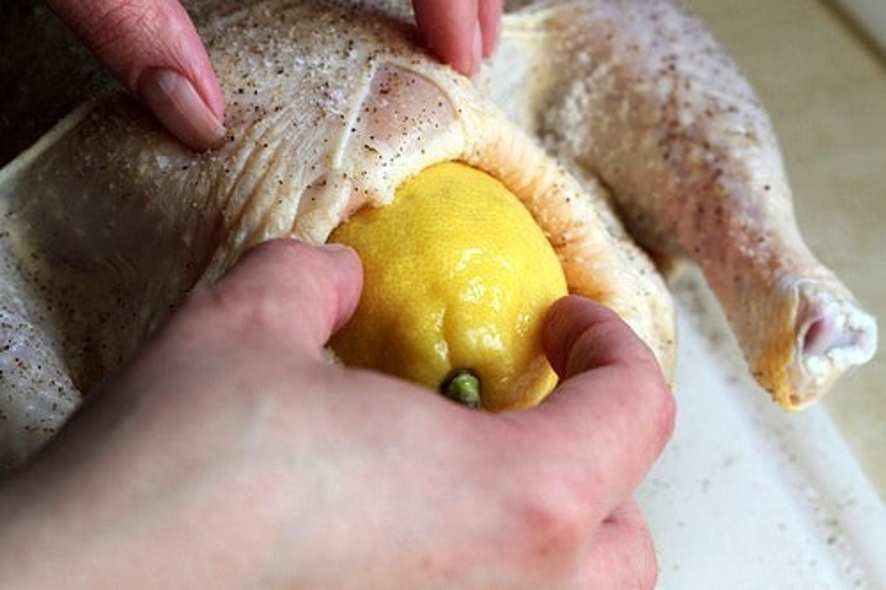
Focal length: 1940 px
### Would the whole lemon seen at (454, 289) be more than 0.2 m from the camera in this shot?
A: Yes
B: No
A

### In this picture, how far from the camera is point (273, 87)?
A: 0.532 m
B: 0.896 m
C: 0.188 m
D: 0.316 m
A

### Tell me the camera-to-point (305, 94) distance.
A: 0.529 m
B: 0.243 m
A

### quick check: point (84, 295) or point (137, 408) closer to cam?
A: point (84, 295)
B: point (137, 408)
B

